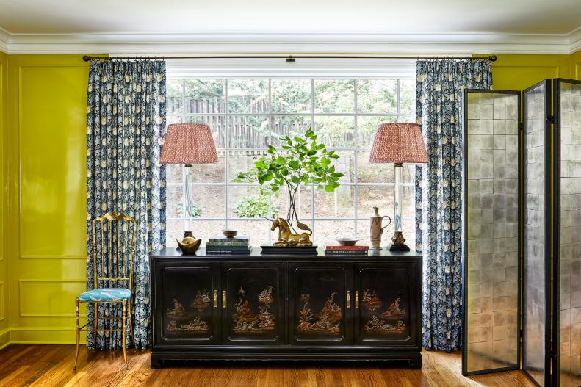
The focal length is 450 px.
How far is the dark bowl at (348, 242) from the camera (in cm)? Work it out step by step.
Opposite edges: (336, 241), (357, 241)
True span ≈ 16.8 cm
Span in pixels = 357 − 336 = 21 px
Distance = focal length × true span / span in pixels = 450 × 16.8 / 21 = 360.0 cm
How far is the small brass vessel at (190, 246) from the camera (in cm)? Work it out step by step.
Opposite edges: (176, 241), (201, 241)
True span ≈ 19.8 cm
Span in pixels = 201 − 176 = 25 px
Distance = focal length × true span / span in pixels = 450 × 19.8 / 25 = 356.4 cm
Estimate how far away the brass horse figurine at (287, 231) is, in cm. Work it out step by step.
Opposite edges: (271, 230), (310, 230)
True span ≈ 31.9 cm
Span in pixels = 310 − 271 = 39 px
Distance = focal length × true span / span in pixels = 450 × 31.9 / 39 = 368.1 cm
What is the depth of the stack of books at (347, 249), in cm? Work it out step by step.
Opposite edges: (325, 250), (368, 249)
True span ≈ 34.3 cm
Span in pixels = √((368 − 325)² + (250 − 249)²) = 43 px
Distance = focal length × true span / span in pixels = 450 × 34.3 / 43 = 359.0 cm
